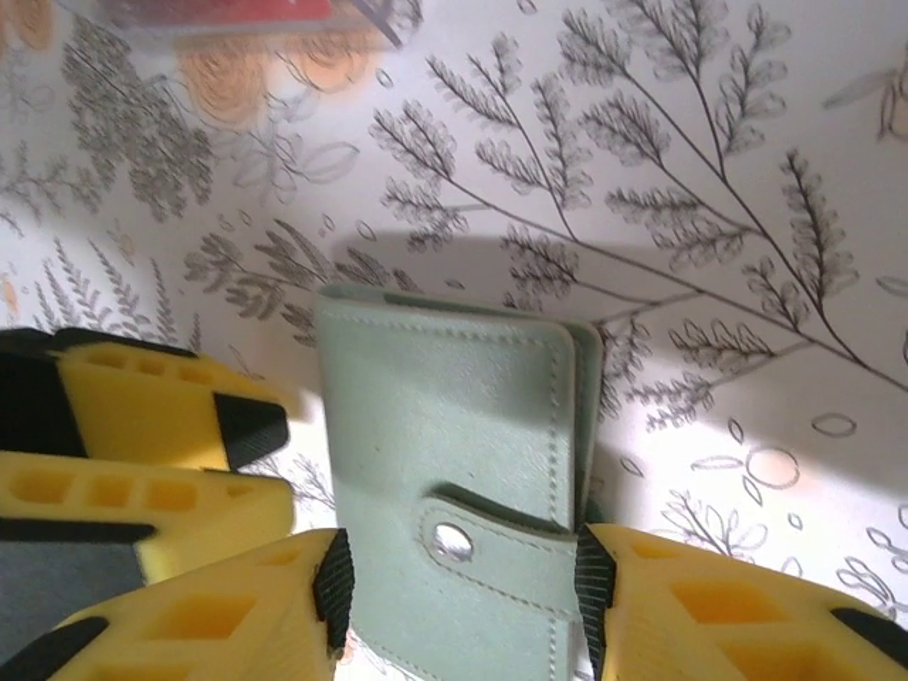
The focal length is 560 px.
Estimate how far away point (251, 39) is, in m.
0.147
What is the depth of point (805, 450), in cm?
10.3
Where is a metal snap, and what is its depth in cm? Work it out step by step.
Position in the image: (451, 542)
Edge pixels: (433, 534), (472, 551)
Span in pixels = √((472 - 433)² + (551 - 534)²) = 43 px
Actual span ≈ 1.0 cm
Depth = focal length · actual span / span in pixels = 560 · 1.0 / 43 = 13.0 cm
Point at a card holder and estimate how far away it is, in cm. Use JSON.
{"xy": [461, 405], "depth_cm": 11.6}
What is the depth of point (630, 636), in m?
0.068
